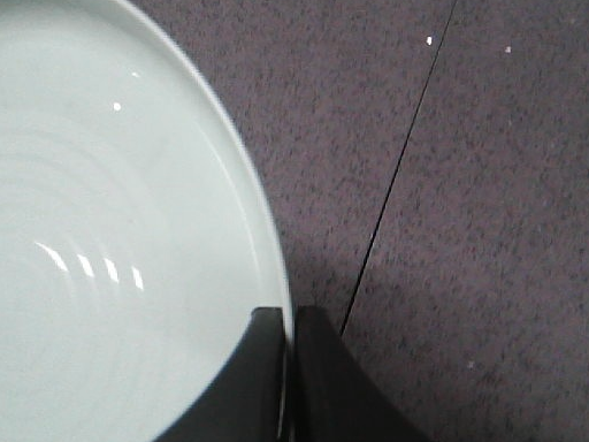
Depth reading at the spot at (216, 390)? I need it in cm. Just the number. 8.4
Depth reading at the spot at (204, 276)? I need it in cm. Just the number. 15.6
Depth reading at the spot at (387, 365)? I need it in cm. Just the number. 34.0
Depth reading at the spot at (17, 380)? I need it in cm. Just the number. 16.0
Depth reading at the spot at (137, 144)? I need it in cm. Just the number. 17.1
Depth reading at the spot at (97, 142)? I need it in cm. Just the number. 17.3
